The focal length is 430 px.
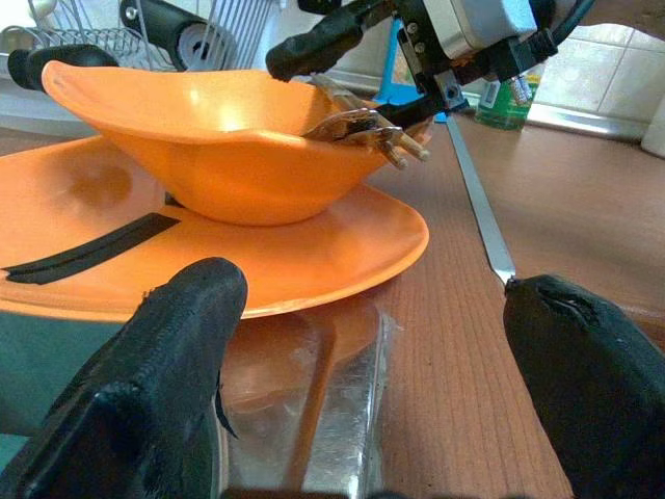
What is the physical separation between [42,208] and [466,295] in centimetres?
21.2

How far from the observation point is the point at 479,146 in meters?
0.507

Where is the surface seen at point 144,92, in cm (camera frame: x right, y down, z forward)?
(-11.8, -9.9, 26.1)

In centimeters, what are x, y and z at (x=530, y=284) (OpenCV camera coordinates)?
(4.3, 0.7, 9.1)

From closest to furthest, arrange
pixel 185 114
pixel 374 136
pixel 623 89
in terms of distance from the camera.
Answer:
pixel 374 136 < pixel 185 114 < pixel 623 89

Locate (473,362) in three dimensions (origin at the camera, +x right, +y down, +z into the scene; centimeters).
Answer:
(5.8, 4.7, 17.4)

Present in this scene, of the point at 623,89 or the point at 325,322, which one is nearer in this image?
the point at 325,322

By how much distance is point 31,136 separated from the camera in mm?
321

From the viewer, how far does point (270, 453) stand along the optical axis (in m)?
0.125

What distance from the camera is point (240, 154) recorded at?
0.530ft

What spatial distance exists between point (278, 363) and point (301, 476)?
44mm

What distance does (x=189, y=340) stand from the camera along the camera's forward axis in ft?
0.225

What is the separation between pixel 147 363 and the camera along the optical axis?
2.38 inches

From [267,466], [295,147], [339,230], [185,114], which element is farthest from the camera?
[185,114]

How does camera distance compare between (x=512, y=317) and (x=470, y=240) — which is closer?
(x=512, y=317)

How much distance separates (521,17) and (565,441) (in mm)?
165

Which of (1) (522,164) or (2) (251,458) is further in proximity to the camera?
(1) (522,164)

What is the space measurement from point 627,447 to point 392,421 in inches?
3.54

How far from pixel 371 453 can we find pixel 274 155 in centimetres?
11.1

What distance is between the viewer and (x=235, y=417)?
135mm

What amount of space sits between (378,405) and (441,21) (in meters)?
0.160

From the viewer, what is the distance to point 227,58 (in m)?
0.525

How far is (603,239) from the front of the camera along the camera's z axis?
0.309m
